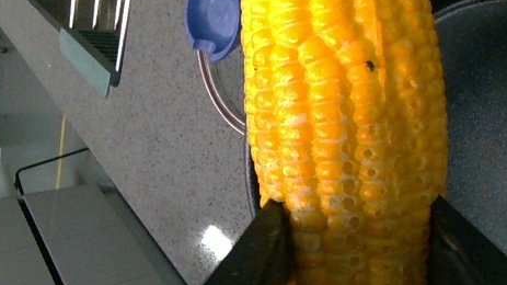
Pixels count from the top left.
How far the fingers are from the corn in centimetres? Answer in a sentence.
=> Measured from the fingertips, the corn is 2.5 centimeters away.
